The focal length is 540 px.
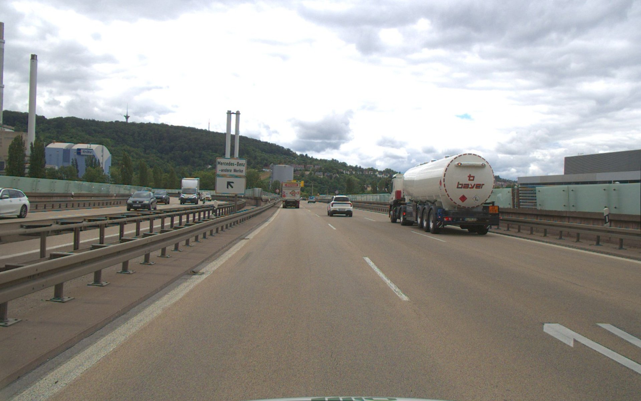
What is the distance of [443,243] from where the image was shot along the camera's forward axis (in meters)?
18.6

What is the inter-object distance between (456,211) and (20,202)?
2083cm

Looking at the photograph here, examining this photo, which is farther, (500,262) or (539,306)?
(500,262)

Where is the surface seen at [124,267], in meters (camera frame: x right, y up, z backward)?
(-3.76, -1.26, -10.08)

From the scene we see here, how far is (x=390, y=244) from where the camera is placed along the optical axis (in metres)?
18.0

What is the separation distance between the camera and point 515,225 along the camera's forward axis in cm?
2798

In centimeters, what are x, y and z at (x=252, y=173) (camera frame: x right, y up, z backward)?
(-395, 121, -2888)

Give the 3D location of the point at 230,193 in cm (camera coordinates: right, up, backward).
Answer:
(-510, 20, -2874)

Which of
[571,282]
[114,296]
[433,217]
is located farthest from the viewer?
[433,217]

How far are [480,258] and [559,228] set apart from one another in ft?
25.7

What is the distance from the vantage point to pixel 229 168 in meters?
28.8

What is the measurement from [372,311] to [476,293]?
95.6 inches

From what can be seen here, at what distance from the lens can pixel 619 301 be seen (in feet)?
27.4

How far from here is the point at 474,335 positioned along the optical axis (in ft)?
20.2

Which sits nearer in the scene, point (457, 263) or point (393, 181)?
point (457, 263)

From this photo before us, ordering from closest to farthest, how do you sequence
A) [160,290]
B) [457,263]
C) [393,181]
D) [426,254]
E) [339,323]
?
[339,323] < [160,290] < [457,263] < [426,254] < [393,181]

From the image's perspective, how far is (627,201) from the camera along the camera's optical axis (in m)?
18.5

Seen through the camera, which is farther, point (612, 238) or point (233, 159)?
point (233, 159)

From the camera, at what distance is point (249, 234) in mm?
21997

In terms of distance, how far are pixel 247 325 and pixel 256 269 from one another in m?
5.00

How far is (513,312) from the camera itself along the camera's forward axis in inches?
293

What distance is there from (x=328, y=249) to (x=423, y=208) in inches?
443

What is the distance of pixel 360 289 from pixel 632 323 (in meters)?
4.09
